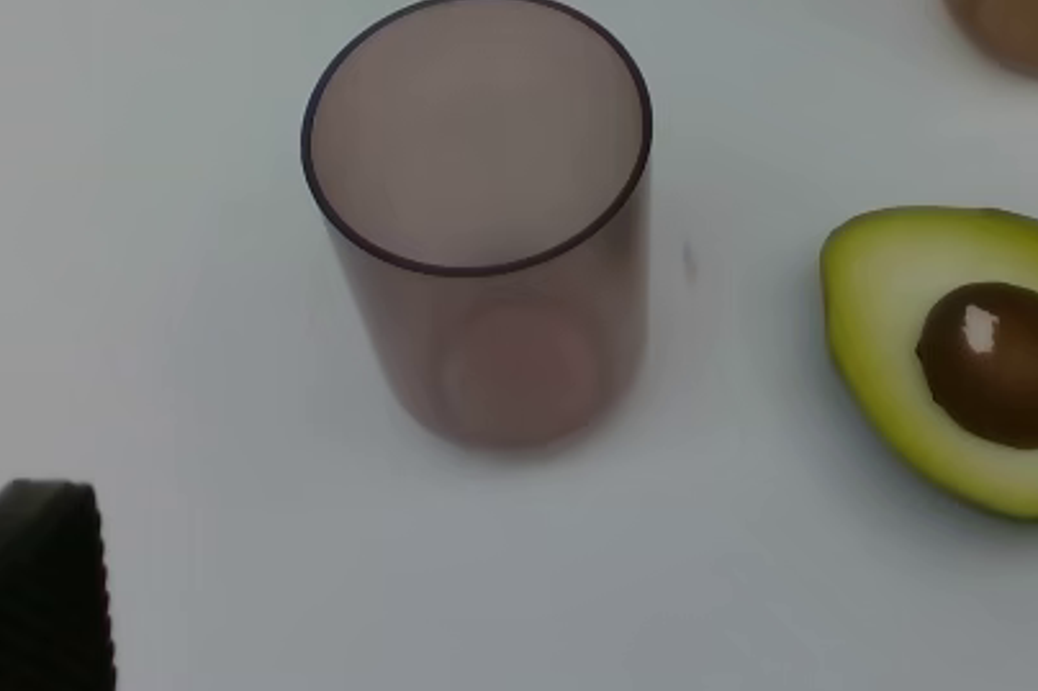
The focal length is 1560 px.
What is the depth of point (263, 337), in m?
0.406
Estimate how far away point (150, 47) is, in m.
0.464
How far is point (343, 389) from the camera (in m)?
0.397
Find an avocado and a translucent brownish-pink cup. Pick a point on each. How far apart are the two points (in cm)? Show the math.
Avocado: pixel (1005, 355), depth ≈ 34.1 cm
Translucent brownish-pink cup: pixel (476, 132), depth ≈ 37.3 cm
Difference across the image ≈ 12.6 cm
Depth difference = 37.3 - 34.1 = 3.2 cm
Total distance = √(difference across the image² + depth difference²) = √(12.6² + 3.2²) = 13.0 cm
